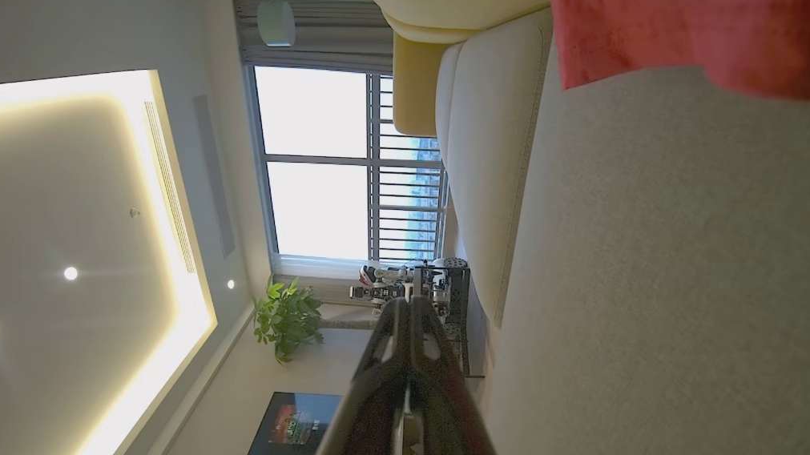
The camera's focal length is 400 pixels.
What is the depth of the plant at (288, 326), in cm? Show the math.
Physical size ≈ 71.3 cm
Endpoints: (287, 288), (289, 361)
Apparent size = sqrt((289 - 287)^2 + (361 - 288)^2) = 73 px
Depth = focal length * physical size / apparent size = 400 * 71.3 / 73 = 390.7 cm
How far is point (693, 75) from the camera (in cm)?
15.8
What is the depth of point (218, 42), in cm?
334.1
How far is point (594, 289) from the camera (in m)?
0.237
